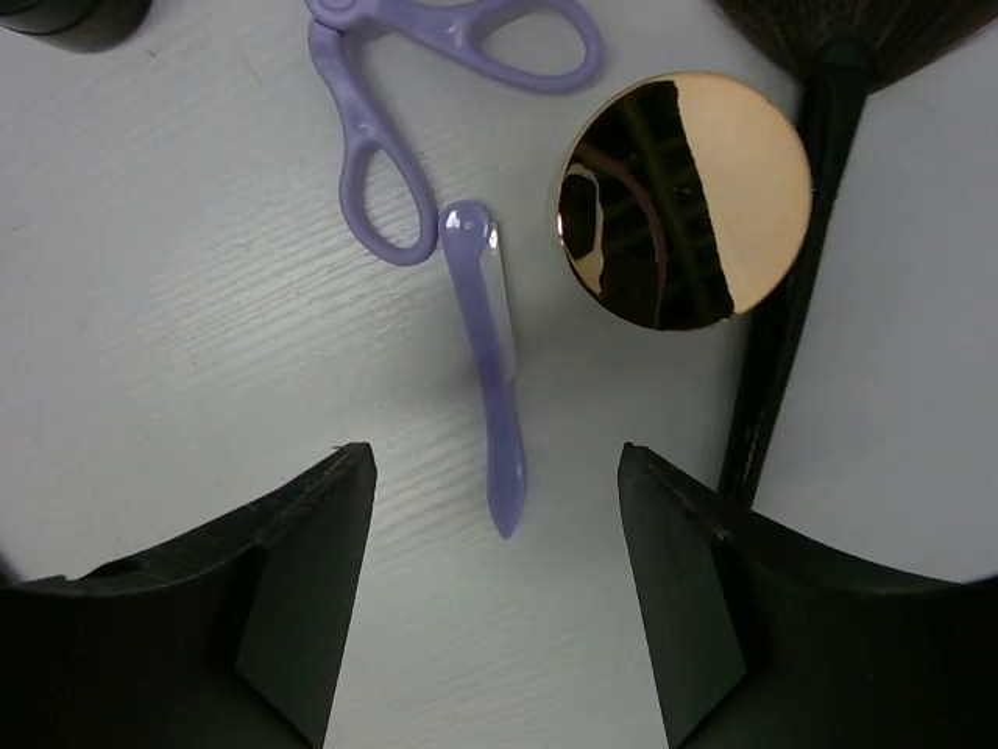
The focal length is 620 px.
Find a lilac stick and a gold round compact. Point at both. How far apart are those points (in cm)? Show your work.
Lilac stick: at (487, 351), depth ≈ 19.3 cm
Gold round compact: at (686, 200), depth ≈ 14.1 cm
Difference in the image plane ≈ 5.7 cm
Depth difference = 19.3 - 14.1 = 5.2 cm
Distance = √(difference in the image plane² + depth difference²) = √(5.7² + 5.2²) = 7.7 cm
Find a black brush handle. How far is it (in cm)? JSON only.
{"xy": [780, 344], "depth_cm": 17.9}
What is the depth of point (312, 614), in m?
0.105
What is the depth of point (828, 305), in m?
0.187
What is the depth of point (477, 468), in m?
0.202
